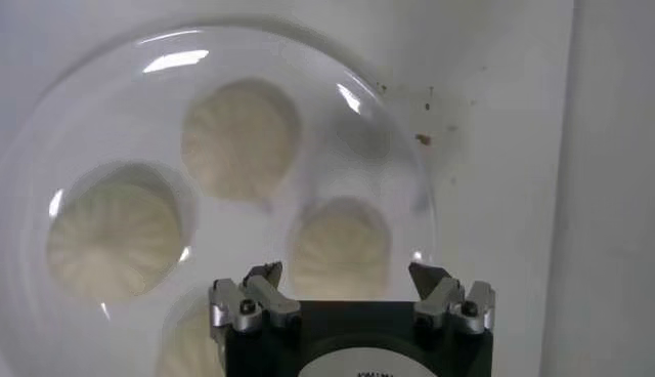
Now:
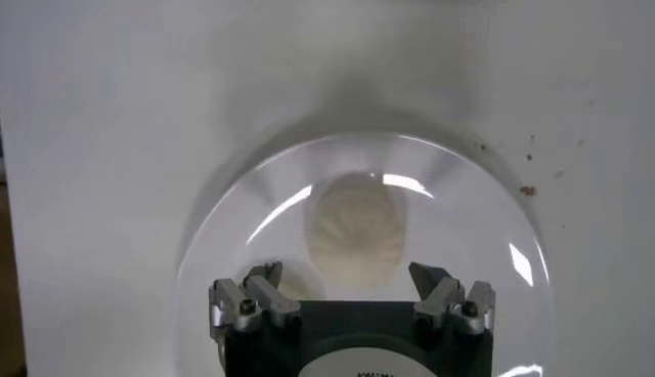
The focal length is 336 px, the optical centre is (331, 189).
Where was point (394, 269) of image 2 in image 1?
[278, 199]
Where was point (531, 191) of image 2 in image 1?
[427, 140]
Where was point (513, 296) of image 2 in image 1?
[399, 244]
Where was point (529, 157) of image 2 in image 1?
[427, 106]
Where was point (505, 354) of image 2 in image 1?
hidden
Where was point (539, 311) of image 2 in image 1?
[424, 263]
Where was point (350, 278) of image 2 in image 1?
[227, 202]
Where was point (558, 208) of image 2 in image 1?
[450, 162]
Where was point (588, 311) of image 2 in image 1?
[471, 271]
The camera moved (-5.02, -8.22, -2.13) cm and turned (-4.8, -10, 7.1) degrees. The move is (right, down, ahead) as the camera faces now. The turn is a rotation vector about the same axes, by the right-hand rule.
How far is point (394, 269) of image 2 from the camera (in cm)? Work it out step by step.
Match in image 1: (278, 199)
Lens distortion: small
With the camera's turn undone = (278, 199) rotated by (4.8, 10, -7.1) degrees = (337, 174)
Disparity in y = 174 − 269 = -95 px
Pixels from centre = 174 − 189 = -15 px
Depth = (focal length × move down − pixels from centre × move ahead) ÷ disparity = (336 × (-8.22) − (-15) × (-2.13)) ÷ (-95) = (-2761.92 − 31.95) ÷ (-95) = -2793.87 ÷ (-95) = 29.4 cm
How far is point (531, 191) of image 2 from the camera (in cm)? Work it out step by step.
Match in image 1: (427, 140)
Lens distortion: small
With the camera's turn undone = (427, 140) rotated by (4.8, 10, -7.1) degrees = (487, 90)
Disparity in y = 90 − 191 = -101 px
Pixels from centre = 90 − 189 = -99 px
Depth = (focal length × move down − pixels from centre × move ahead) ÷ disparity = (336 × (-8.22) − (-99) × (-2.13)) ÷ (-101) = (-2761.92 − 210.87) ÷ (-101) = -2972.79 ÷ (-101) = 29.4 cm
